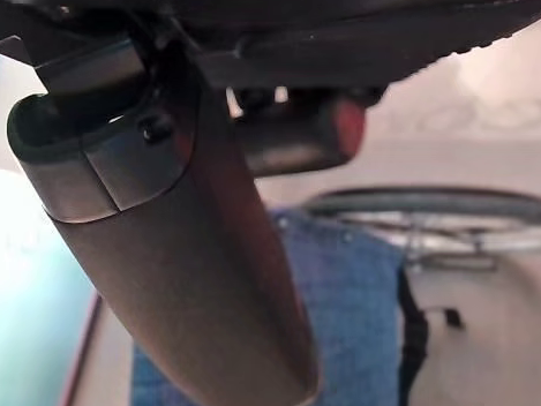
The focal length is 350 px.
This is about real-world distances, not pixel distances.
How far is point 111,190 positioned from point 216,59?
1.31 inches

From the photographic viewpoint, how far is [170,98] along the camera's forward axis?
6.3cm

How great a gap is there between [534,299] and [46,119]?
72.3 centimetres

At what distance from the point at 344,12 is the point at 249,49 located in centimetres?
2.0

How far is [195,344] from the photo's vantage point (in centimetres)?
8.8

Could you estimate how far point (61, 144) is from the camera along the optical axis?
63 mm

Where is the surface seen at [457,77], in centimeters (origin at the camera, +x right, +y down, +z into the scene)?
(39.4, -26.5, 74.6)

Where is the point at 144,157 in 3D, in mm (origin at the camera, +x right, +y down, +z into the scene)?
(-23, -9, 64)

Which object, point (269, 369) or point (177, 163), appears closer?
point (177, 163)

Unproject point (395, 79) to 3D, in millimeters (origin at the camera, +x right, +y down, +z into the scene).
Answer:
(28, -28, 79)

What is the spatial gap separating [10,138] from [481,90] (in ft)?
2.690

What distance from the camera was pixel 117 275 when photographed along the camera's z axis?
76 millimetres

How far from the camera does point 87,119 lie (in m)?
0.063

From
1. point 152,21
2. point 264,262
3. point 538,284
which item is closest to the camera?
point 152,21

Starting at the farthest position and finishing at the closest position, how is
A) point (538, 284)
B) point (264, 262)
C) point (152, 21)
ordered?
point (538, 284) → point (264, 262) → point (152, 21)

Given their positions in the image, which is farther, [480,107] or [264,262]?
[480,107]

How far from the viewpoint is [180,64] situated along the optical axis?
0.214ft

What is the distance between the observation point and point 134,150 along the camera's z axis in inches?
2.50

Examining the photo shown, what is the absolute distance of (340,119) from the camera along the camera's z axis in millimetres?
111

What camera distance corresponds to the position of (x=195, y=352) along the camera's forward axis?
3.50 inches

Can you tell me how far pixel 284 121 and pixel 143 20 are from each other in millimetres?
60

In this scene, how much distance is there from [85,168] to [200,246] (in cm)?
2.7

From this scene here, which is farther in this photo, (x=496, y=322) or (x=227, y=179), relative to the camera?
(x=496, y=322)
